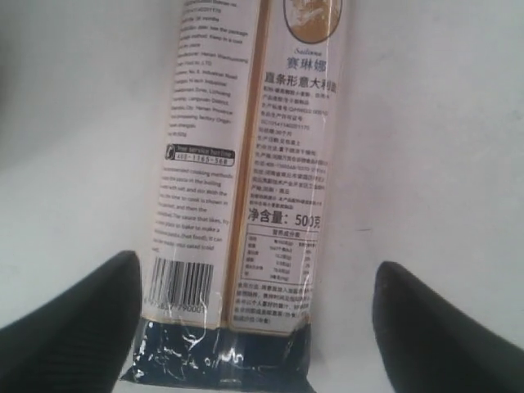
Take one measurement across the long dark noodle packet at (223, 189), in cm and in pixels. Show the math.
True span ~ 8.3 cm
Edge pixels: (159, 183), (323, 200)
Span in the image = sqrt((323 - 159)**2 + (200 - 183)**2) = 165 px
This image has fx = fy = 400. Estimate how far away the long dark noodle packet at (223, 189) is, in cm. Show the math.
Distance from the camera = focal length * true span / span in the image = 400 * 8.3 / 165 = 20.1 cm
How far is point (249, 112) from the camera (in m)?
0.200
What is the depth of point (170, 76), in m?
0.235
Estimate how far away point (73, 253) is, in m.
0.228
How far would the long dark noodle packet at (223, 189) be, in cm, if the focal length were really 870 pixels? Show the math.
Distance from the camera = focal length * true span / span in the image = 870 * 8.3 / 165 = 43.8 cm
